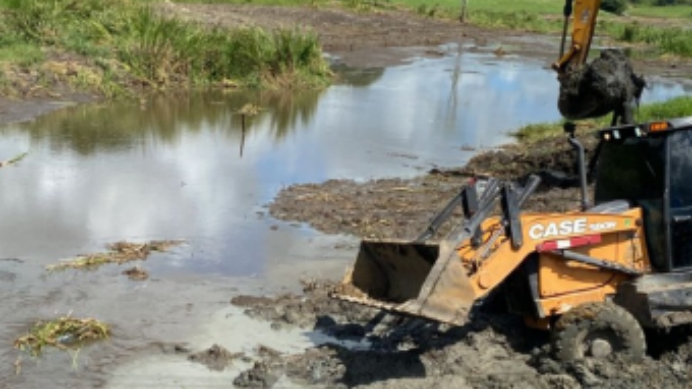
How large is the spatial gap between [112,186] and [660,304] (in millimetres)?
10049

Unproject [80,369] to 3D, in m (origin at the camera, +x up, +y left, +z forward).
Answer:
(-1.56, 2.36, 9.20)

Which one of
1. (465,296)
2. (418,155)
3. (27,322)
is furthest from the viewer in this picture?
(418,155)

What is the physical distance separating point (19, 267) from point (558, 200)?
7697mm

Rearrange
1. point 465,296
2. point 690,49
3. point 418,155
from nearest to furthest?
point 465,296 → point 418,155 → point 690,49

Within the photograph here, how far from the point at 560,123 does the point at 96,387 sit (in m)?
17.3

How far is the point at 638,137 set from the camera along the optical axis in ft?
29.6

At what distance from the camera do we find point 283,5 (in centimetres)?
6245

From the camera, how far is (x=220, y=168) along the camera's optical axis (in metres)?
18.7

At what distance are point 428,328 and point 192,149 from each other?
1135 cm

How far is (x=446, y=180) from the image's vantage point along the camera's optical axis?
17700 millimetres

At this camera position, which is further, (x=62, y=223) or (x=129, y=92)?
(x=129, y=92)

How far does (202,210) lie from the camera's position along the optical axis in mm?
15207

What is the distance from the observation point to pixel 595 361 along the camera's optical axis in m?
8.64

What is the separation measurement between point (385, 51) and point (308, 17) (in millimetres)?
10579

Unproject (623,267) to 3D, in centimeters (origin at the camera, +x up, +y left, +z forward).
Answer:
(-62, -236, 895)

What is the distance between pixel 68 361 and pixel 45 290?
6.52ft

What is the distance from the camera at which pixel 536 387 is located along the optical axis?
27.9 feet

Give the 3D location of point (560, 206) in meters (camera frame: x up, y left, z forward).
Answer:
(-0.18, -3.05, 14.99)

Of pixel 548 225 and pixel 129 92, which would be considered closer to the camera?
pixel 548 225

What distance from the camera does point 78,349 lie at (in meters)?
9.60

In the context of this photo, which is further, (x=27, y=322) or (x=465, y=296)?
(x=27, y=322)

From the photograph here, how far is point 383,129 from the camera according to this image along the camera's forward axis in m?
24.2
